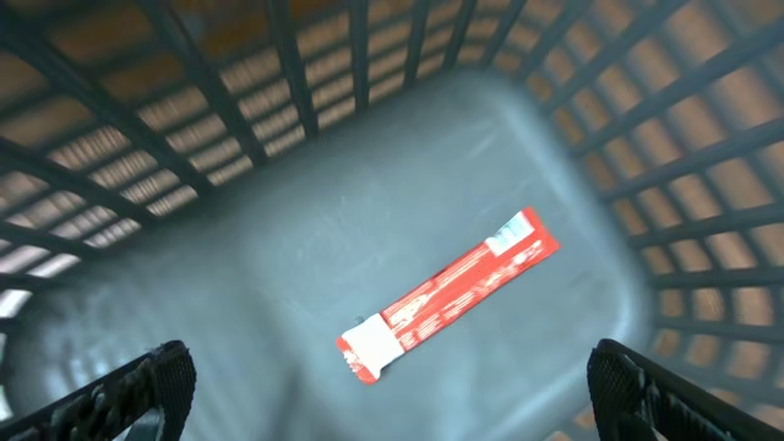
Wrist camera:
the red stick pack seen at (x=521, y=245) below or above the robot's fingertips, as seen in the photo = above
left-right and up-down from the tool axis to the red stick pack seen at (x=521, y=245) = right by 3 inches, down by 2 inches
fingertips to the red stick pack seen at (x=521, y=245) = 7 inches
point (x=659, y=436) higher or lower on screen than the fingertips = lower
